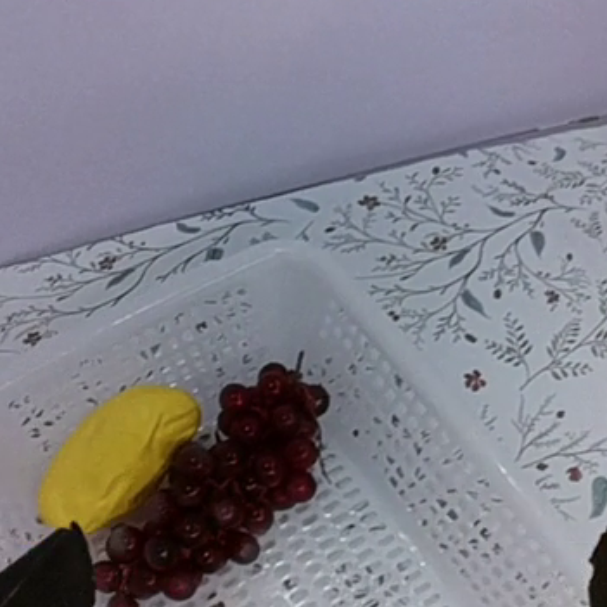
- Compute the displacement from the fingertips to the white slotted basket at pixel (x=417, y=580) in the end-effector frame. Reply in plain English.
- To get to the white slotted basket at pixel (x=417, y=580): 4.7 cm to the right, 22.5 cm down and 15.1 cm forward.
